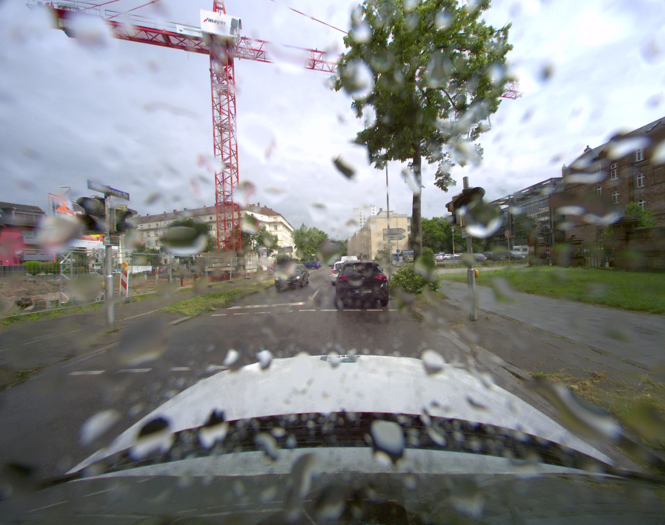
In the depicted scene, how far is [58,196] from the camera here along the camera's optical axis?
9868 millimetres

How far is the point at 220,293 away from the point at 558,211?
68948 mm

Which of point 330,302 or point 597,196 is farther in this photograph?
point 597,196

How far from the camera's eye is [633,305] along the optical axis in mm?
5540

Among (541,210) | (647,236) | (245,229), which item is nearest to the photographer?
(647,236)

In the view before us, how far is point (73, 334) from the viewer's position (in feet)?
17.9

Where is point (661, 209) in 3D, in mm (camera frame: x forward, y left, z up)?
(35476, -46243, 7336)

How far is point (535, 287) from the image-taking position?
29.0ft

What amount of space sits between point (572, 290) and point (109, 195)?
12874mm

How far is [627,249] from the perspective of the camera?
42.7 ft

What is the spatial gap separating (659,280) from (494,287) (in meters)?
4.63

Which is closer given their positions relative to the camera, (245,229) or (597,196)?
(245,229)

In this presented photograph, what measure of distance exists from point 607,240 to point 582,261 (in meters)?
1.84

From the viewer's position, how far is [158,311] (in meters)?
8.13

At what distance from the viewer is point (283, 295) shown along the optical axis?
12.0 metres

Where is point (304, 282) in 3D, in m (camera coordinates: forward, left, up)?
(15.55, 2.03, -1.32)

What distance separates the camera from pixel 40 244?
43.4 m

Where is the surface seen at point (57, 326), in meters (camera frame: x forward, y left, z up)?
(6.15, 6.91, -1.60)

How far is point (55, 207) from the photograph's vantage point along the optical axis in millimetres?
9861

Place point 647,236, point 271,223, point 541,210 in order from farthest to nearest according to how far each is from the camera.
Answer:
1. point 271,223
2. point 541,210
3. point 647,236

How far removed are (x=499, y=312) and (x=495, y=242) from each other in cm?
8249

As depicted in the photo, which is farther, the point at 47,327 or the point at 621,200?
the point at 621,200

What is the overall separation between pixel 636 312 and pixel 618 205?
53982 mm
